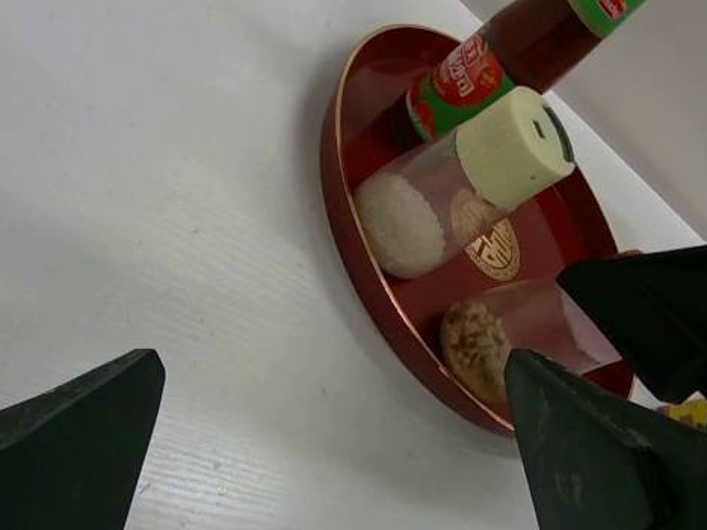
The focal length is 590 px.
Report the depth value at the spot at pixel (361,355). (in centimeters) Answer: That's 30 centimeters.
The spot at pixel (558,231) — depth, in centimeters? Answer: Roughly 49 centimeters.
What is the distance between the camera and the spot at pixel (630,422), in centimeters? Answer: Looks like 9 centimeters.
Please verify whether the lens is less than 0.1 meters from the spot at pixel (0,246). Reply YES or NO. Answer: NO
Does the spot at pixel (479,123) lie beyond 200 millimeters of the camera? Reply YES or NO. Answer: YES
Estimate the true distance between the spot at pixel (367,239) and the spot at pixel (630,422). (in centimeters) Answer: About 23 centimeters.
